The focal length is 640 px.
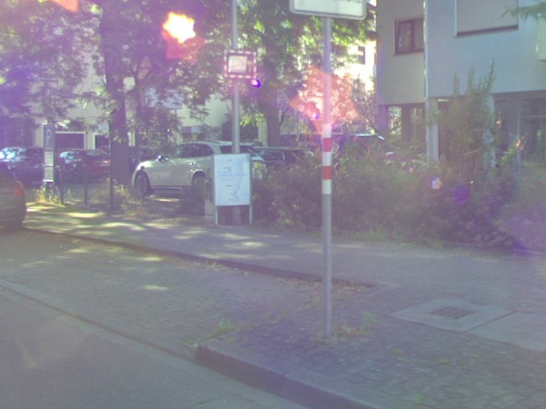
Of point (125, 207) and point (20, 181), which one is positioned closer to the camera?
point (20, 181)

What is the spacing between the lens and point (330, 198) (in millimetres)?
10877

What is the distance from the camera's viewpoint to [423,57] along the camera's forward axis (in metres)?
20.7

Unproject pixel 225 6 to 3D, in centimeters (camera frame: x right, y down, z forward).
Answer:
(-95, -394, 1311)

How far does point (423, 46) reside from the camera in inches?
811

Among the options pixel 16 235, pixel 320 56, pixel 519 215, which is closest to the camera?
pixel 519 215

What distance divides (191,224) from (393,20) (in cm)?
1569

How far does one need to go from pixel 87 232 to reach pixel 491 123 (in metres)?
7.14

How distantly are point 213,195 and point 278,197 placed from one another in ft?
4.21

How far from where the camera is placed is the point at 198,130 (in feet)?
50.4

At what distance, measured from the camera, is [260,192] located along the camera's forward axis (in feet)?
38.0

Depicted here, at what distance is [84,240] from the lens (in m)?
11.0

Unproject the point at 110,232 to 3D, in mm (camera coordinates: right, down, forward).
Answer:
(-2623, 425, 11190)

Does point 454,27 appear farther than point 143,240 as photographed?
Yes

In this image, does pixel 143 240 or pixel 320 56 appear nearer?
pixel 143 240

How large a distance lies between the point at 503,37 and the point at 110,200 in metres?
12.2

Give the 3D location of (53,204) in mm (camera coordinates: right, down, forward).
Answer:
(-5430, -45, 17292)

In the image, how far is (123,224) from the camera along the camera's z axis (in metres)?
11.9

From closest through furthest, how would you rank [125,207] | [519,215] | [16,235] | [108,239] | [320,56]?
[519,215] < [108,239] < [16,235] < [125,207] < [320,56]

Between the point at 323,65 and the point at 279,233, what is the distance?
15303 mm

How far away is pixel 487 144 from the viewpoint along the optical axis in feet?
37.4

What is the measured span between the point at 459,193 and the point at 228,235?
11.3 feet

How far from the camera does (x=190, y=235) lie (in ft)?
32.7
